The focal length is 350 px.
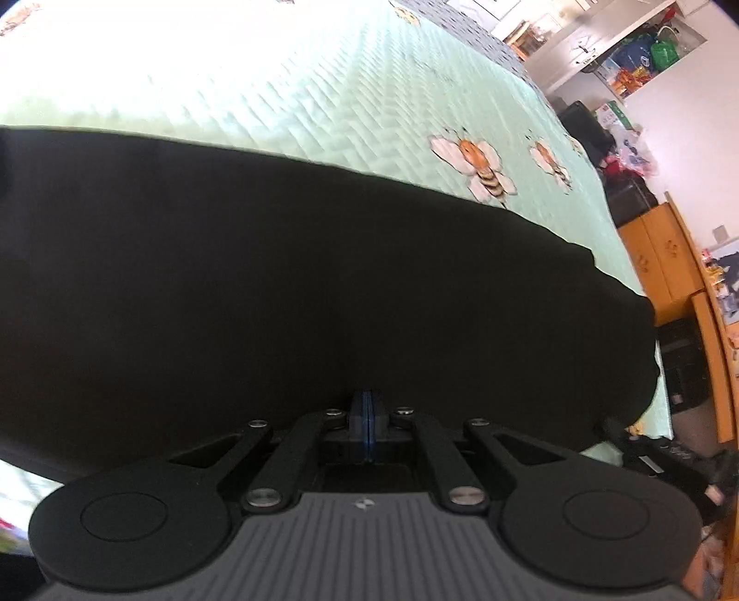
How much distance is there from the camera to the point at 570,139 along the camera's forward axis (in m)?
0.747

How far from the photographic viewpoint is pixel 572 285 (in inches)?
11.76

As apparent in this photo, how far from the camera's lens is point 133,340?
113 mm

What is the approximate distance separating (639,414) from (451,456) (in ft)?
1.448

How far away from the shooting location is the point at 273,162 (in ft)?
0.567

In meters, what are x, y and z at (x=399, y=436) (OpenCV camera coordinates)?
(0.011, 0.038, 0.102)

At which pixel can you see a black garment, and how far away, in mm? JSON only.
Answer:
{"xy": [300, 287], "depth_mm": 162}

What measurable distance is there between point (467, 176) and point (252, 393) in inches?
10.48

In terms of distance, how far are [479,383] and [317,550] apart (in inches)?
6.94

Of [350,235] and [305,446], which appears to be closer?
[305,446]

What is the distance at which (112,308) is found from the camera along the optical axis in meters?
0.110

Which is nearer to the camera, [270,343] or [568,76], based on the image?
[270,343]

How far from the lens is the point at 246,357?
0.139m

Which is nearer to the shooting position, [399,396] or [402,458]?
[402,458]

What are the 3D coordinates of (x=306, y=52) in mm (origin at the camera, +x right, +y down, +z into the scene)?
(-53, -243, 248)

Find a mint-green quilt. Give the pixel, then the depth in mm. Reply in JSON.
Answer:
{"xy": [254, 83], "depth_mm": 196}

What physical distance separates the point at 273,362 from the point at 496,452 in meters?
0.101

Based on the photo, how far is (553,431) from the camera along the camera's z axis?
0.233m

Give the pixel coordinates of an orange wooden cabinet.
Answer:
(665, 259)

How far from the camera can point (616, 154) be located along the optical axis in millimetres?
1313
